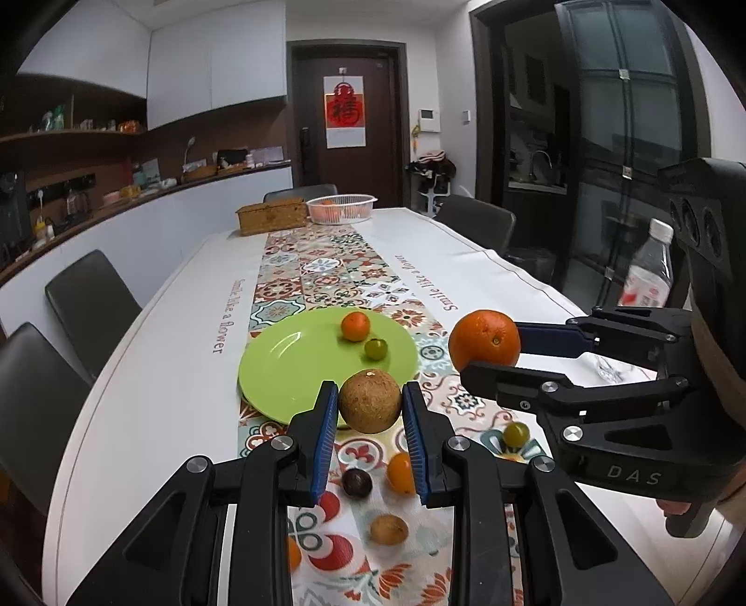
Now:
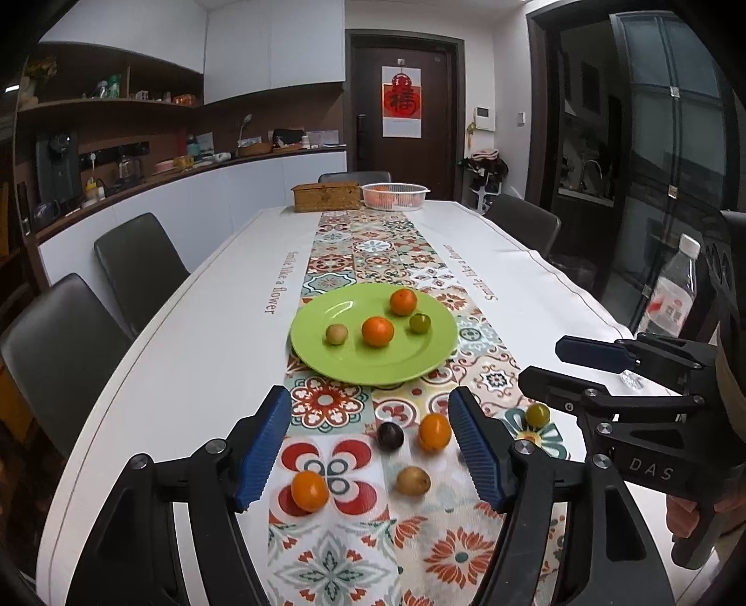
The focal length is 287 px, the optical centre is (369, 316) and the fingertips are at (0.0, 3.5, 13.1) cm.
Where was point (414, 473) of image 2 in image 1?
[387, 524]
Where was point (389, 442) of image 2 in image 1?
[356, 491]
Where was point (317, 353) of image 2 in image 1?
[268, 394]
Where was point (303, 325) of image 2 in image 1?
[252, 363]
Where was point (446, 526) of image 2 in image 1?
[433, 569]
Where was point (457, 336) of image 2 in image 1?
[418, 356]
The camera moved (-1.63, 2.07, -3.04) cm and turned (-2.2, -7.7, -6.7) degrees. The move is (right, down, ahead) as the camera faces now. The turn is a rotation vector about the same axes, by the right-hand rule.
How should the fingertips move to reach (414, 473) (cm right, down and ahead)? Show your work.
Same point in image 1: (387, 524)
Lens distortion: too large to triangulate
Depth ≈ 20.1 cm
Right of the camera ≈ 3.5 cm
Down from the camera ≈ 12.4 cm
From the fingertips = (right, down, depth) − fingertips = (3.5, 12.4, 20.1) − (0.0, 3.5, 13.1) = (3.5, 8.9, 7.0) cm
If I closed now, would that point be between the fingertips? no
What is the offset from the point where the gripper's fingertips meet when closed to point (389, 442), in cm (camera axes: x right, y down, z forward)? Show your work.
Same point in image 1: (356, 491)
Lens distortion: too large to triangulate
Depth ≈ 23.5 cm
Right of the camera ≈ 1.8 cm
Down from the camera ≈ 11.1 cm
From the fingertips = (right, down, depth) − fingertips = (1.8, 11.1, 23.5) − (0.0, 3.5, 13.1) = (1.8, 7.6, 10.4) cm
If I closed now, would that point be between the fingertips? no
